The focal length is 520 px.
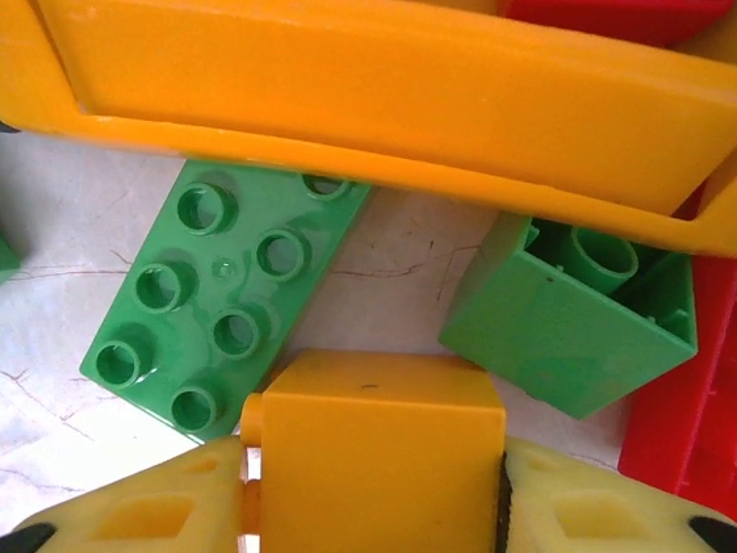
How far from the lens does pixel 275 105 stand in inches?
2.77

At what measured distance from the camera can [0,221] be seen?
0.11m

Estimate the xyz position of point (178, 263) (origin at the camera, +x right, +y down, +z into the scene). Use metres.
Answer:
(-0.035, -0.002, 0.093)

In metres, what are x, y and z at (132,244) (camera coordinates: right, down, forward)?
(-0.052, -0.007, 0.113)

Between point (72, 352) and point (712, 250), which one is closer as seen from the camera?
point (712, 250)

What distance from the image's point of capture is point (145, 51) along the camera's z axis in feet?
0.22

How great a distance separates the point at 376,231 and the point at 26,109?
65 millimetres

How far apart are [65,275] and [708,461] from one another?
13.3cm

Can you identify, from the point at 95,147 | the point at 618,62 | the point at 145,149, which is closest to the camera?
the point at 618,62

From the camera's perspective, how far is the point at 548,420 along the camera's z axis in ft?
0.37

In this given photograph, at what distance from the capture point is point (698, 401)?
8.6cm

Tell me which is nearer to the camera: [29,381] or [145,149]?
[145,149]

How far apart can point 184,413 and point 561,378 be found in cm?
6.8

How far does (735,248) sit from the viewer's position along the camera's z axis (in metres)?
0.07

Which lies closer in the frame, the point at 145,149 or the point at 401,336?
the point at 145,149

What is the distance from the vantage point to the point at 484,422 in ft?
0.26

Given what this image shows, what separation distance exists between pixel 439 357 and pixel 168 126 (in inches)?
2.70

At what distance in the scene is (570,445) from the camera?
0.368ft

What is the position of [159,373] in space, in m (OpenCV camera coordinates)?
(-0.039, 0.018, 0.095)

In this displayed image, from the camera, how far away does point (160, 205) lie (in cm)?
11.2

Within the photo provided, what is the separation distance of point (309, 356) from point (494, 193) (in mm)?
52

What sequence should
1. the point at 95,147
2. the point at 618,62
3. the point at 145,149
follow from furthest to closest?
1. the point at 95,147
2. the point at 145,149
3. the point at 618,62
